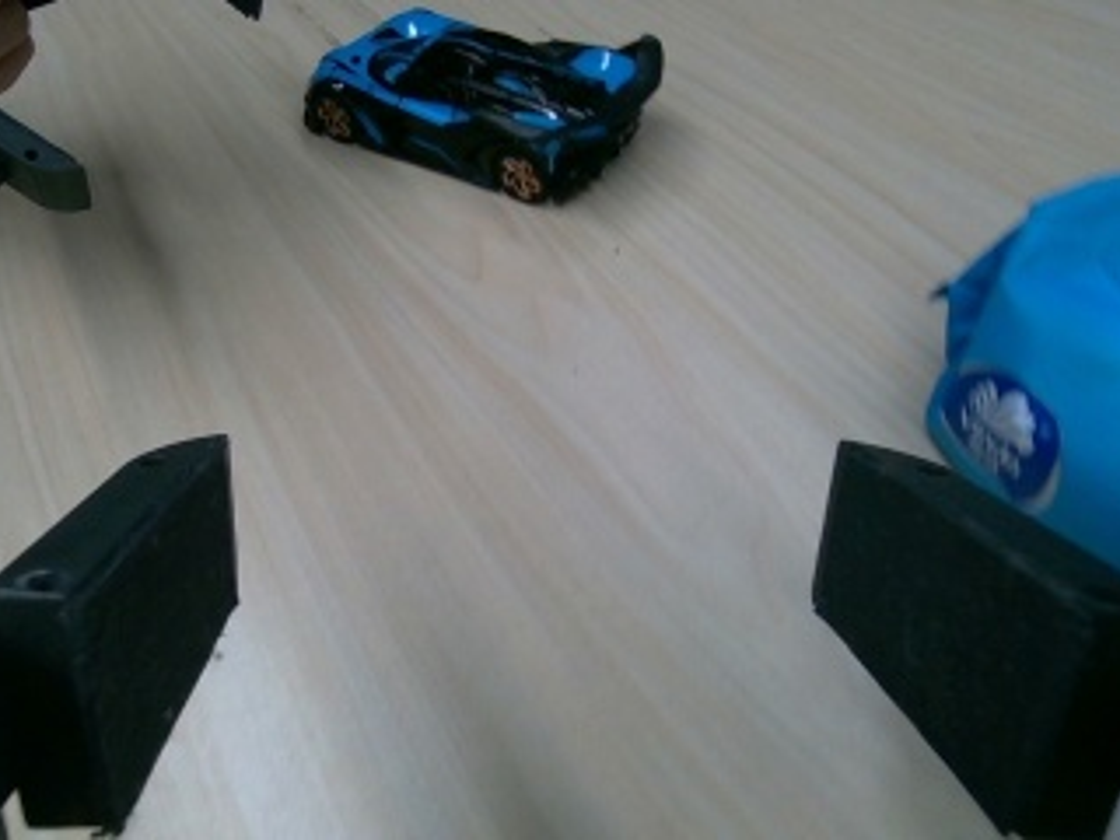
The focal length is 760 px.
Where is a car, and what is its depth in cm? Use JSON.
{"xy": [505, 113], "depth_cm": 27.1}
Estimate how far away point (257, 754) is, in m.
0.178
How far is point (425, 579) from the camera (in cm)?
19.9
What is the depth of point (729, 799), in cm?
16.0
